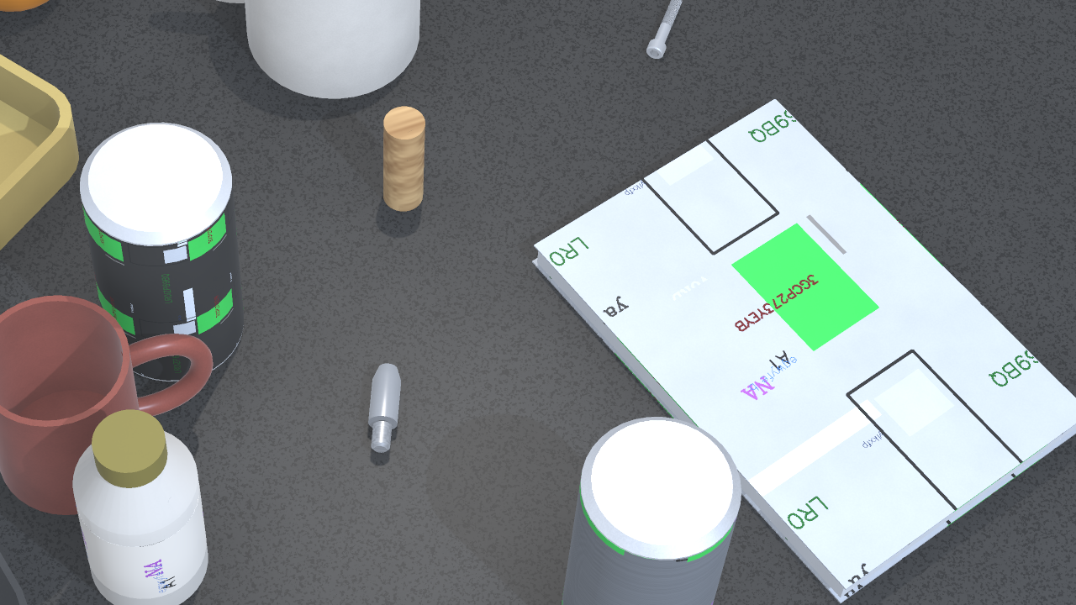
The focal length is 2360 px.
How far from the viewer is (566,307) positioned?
115.1cm

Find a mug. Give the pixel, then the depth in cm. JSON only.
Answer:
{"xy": [67, 380], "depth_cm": 109.7}

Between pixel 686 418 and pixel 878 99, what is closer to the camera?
pixel 686 418

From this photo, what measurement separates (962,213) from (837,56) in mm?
114

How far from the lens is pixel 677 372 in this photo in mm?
1117

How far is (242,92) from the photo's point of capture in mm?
1211

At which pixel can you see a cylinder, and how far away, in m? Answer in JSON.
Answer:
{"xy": [403, 158], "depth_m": 1.139}

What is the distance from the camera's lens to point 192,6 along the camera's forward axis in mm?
1240

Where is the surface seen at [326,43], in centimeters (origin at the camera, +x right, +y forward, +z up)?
(-10.5, 117.5, 12.9)

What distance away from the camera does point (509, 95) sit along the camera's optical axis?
1.220 meters

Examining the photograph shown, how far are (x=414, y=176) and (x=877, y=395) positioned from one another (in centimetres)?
24.7

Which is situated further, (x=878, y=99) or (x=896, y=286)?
(x=878, y=99)

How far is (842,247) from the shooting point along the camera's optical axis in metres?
1.162

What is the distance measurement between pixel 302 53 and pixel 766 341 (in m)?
0.274

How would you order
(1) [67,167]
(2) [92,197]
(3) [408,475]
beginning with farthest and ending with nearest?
(1) [67,167] → (3) [408,475] → (2) [92,197]

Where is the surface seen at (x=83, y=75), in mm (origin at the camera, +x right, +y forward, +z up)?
(-233, 1211, 117)

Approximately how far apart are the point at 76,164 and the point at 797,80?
37.4 centimetres

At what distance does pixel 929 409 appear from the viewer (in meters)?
1.114

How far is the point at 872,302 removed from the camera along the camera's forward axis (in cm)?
114.5
